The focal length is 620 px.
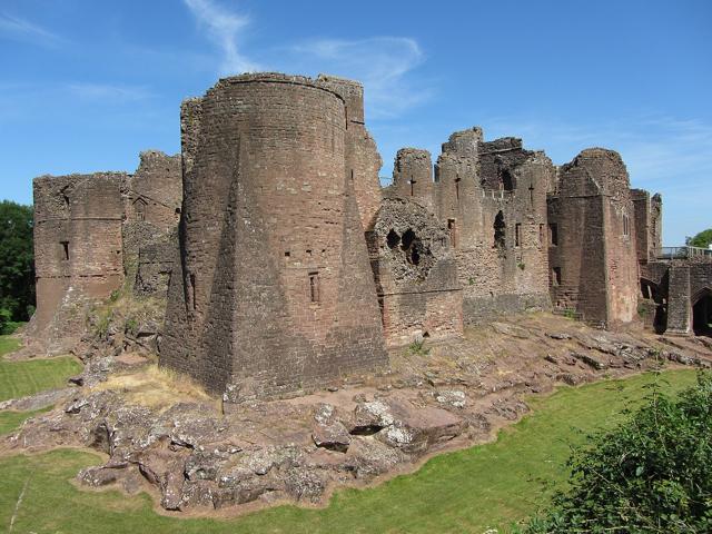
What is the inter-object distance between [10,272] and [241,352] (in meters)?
32.7

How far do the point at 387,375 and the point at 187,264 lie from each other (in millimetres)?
6170

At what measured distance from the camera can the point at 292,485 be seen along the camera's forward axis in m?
12.1

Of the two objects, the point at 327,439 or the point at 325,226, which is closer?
the point at 327,439

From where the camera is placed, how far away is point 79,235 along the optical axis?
27172mm

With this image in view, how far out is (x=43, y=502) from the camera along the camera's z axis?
11.6 m

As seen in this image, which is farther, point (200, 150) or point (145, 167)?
point (145, 167)

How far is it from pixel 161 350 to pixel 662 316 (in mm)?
24505

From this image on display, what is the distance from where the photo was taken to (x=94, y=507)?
37.7 ft

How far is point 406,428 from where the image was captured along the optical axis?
1452cm

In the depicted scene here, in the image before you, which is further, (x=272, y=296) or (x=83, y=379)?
(x=83, y=379)

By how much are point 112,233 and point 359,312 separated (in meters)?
15.7

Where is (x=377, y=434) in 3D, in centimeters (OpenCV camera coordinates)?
(50, 389, 1436)

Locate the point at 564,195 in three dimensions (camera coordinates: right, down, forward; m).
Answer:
(9.41, -3.24, 27.89)

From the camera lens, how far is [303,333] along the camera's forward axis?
1541 cm

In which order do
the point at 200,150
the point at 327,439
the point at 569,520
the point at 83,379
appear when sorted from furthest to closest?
the point at 83,379 → the point at 200,150 → the point at 327,439 → the point at 569,520

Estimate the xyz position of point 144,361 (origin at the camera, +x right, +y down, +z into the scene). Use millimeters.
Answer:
(-6553, 2907, 19109)

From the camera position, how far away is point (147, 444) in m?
13.0

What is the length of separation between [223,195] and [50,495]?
7.50 metres

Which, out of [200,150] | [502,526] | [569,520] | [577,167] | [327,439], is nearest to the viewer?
[569,520]

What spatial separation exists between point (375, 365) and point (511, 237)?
12.4m

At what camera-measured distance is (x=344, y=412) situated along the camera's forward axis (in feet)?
47.8

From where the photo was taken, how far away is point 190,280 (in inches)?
624
